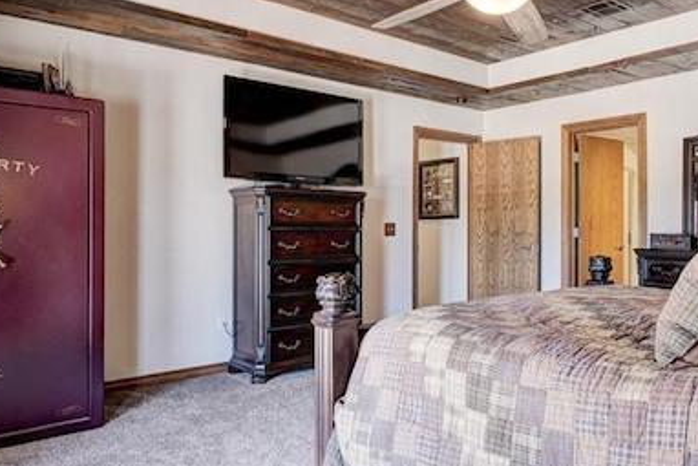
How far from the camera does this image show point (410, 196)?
548 centimetres

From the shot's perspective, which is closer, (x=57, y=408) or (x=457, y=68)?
(x=57, y=408)

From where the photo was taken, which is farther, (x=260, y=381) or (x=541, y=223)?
(x=541, y=223)

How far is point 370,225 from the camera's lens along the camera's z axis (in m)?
5.28

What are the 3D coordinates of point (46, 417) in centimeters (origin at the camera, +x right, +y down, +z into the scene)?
(-142, 88, 320)

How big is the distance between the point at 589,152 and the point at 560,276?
1193 millimetres

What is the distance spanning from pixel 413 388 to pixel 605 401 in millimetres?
614

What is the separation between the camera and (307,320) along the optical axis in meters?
4.29

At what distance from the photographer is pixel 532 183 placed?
5505 mm

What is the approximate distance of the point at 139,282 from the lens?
418 centimetres

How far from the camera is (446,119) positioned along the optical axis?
5.77m

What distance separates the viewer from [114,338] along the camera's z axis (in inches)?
161

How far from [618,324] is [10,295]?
2.70 metres

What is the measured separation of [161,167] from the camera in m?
4.25

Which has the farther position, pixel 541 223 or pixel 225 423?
pixel 541 223

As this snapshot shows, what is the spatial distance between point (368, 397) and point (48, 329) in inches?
76.4

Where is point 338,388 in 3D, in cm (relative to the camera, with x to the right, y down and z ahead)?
(-3, 53, 214)

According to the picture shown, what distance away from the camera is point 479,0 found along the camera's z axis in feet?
9.28

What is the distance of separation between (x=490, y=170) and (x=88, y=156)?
3.74 meters

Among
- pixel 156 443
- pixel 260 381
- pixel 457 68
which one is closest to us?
pixel 156 443

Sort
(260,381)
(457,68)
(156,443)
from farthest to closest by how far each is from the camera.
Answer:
(457,68) → (260,381) → (156,443)

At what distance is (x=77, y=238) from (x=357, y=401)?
192cm

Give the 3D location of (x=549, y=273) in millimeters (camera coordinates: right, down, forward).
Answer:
(1831, 369, 5405)
